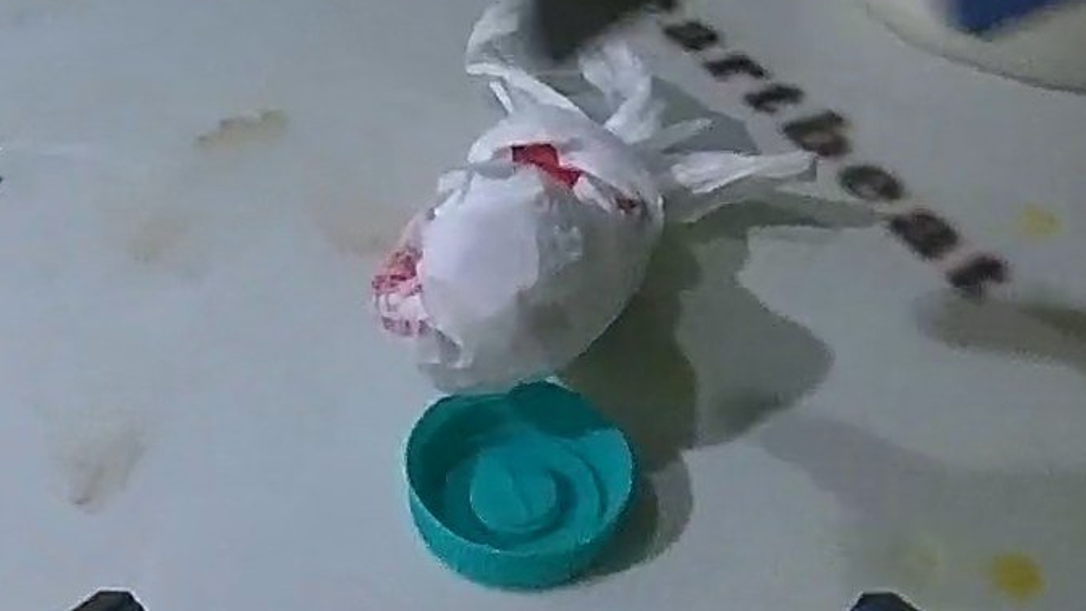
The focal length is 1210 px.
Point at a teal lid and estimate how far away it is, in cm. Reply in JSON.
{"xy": [522, 480], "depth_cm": 27.3}
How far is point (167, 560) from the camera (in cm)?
25.5
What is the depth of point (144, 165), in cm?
35.2
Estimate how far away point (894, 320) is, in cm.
33.1
